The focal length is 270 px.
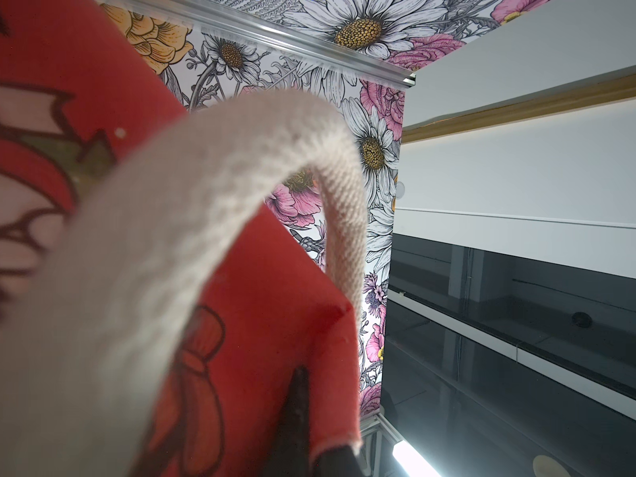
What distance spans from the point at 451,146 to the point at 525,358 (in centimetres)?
131.8

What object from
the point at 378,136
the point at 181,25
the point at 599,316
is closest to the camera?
the point at 181,25

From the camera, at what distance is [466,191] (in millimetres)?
1843

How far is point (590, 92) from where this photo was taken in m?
1.234

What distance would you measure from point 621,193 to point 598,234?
184mm

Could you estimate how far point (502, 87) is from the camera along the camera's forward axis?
1.579m

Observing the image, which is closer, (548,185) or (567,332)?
(548,185)

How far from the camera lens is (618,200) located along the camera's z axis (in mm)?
1201

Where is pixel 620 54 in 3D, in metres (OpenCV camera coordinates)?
(1.295, -0.738, 1.155)

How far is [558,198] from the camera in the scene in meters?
1.390

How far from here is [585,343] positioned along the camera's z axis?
208.4cm

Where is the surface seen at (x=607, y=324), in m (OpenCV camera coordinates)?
(2.065, 0.571, 1.973)

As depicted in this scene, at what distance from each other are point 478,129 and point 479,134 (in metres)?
0.030

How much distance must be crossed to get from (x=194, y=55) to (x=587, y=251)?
1.770 metres

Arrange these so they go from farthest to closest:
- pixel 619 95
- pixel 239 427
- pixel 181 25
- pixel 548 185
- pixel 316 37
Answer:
1. pixel 548 185
2. pixel 619 95
3. pixel 316 37
4. pixel 181 25
5. pixel 239 427

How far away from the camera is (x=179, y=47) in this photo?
0.520 meters

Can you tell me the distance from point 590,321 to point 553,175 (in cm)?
136.9

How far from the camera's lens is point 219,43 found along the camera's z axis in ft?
1.819

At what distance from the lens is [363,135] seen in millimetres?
780

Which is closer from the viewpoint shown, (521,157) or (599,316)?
(521,157)

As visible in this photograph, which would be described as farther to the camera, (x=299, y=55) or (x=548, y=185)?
(x=548, y=185)

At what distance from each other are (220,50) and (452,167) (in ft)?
5.880

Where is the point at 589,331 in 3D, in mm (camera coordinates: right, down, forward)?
(2026, 646, 2058)
